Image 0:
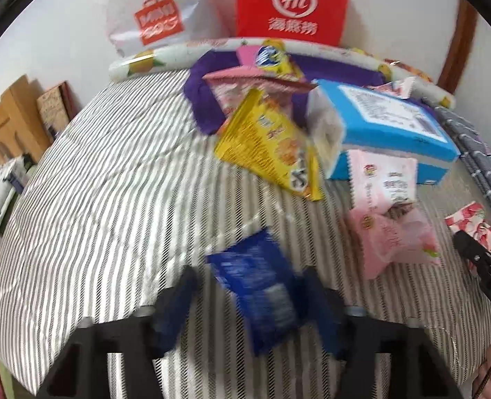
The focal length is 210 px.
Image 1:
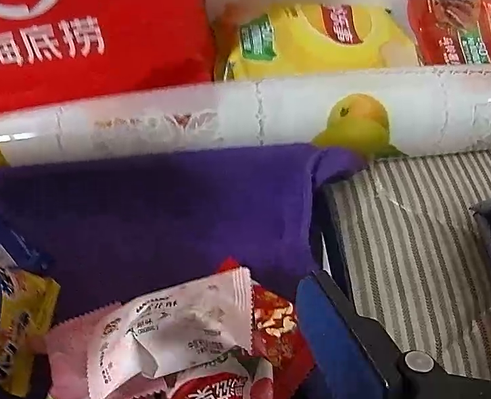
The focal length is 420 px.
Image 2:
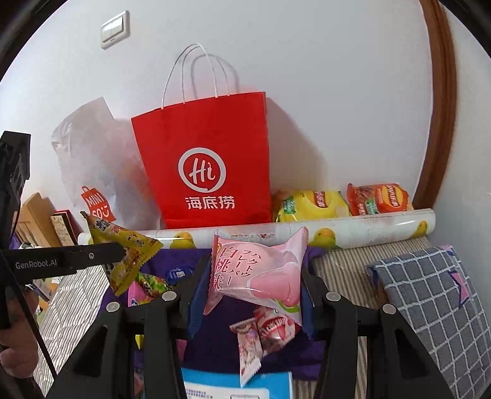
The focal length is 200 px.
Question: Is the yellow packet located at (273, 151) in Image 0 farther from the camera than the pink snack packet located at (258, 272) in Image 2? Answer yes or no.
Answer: Yes

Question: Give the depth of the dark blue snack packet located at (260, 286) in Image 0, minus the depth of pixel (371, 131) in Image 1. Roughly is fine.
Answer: -0.14 m

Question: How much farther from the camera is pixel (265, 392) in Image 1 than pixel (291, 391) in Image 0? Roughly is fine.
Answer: 0.07 m

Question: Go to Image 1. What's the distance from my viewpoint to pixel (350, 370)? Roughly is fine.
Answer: 0.09 m

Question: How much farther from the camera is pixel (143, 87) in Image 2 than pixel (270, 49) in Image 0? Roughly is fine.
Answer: 0.13 m

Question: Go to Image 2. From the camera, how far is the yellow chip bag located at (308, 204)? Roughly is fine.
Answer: 0.38 m

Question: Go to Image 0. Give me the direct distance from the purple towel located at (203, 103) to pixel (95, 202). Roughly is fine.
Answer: 0.14 m

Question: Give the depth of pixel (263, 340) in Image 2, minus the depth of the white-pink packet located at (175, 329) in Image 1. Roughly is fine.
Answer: 0.04 m

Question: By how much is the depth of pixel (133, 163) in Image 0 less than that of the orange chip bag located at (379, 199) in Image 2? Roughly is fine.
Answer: 0.19 m

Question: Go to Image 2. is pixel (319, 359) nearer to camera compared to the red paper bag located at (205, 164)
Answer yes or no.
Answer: Yes

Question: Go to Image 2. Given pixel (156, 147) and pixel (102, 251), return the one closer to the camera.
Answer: Pixel (102, 251)

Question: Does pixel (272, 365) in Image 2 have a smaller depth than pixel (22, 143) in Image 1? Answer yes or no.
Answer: Yes

